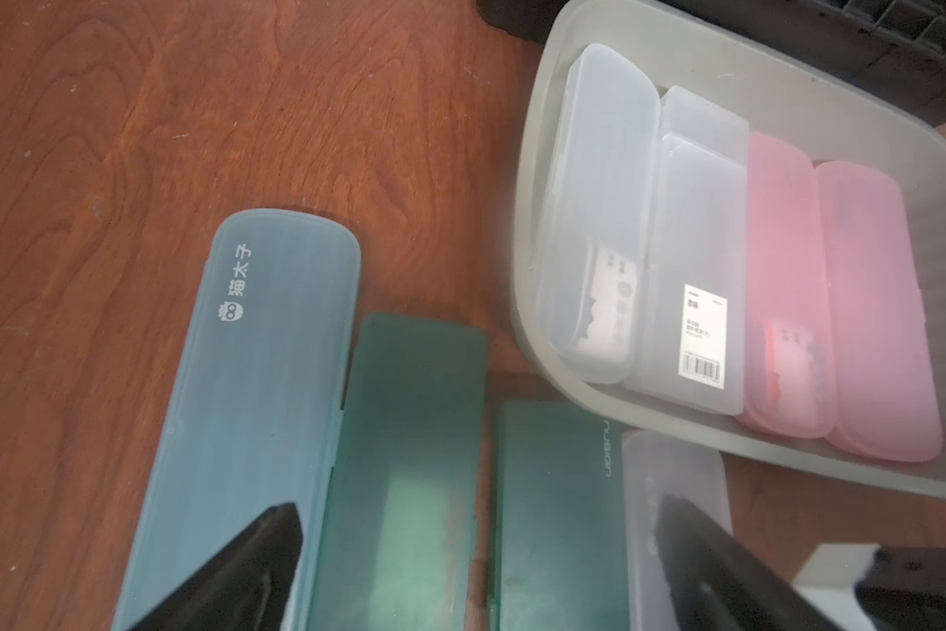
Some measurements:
How far left or right, up or down, and forward or back must the fingertips move to reach the dark green case @ (561, 553)? Answer: 3.9 centimetres right; 10.4 centimetres down; 5.4 centimetres forward
Please estimate how far the light blue case @ (247, 447) lies ahead of the gripper tips along its pointing axis. Answer: approximately 6.9 centimetres
Before grasping the light blue case @ (247, 447), does the gripper need to go left? Answer: yes
